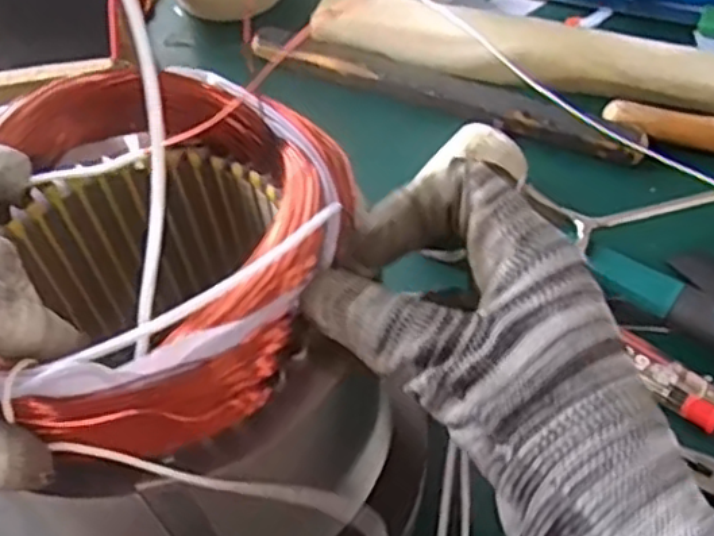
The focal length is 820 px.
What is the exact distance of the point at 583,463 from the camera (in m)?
0.20

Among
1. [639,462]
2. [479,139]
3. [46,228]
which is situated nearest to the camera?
[639,462]

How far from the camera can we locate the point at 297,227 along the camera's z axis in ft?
0.78

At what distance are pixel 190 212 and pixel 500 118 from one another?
0.24 metres

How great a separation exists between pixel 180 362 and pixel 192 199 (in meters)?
0.11

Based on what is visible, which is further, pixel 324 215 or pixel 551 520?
pixel 324 215

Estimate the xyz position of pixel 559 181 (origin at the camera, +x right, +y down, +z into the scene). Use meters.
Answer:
(0.121, -0.052, 0.487)

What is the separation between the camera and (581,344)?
0.730ft

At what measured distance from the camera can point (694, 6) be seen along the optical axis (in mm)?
560

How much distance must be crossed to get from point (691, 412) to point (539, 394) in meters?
0.19

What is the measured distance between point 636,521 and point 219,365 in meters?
0.12

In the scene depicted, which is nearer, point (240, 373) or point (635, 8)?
point (240, 373)

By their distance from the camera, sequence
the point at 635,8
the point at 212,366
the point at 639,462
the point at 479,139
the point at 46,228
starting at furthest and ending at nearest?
the point at 635,8
the point at 479,139
the point at 46,228
the point at 212,366
the point at 639,462

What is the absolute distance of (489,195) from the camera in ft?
0.82

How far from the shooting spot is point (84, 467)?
0.23m

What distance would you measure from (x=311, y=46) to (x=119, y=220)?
10.57 inches

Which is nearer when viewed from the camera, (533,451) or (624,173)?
(533,451)

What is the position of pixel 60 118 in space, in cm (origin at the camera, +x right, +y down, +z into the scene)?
(-10.2, -5.1, 28.7)

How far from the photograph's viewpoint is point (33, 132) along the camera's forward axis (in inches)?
11.19

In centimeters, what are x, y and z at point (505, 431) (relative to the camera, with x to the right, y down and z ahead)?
(3.9, 4.3, 21.6)

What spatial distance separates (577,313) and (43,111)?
7.41 inches

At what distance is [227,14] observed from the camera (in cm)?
58.4

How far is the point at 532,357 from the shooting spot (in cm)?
22.3
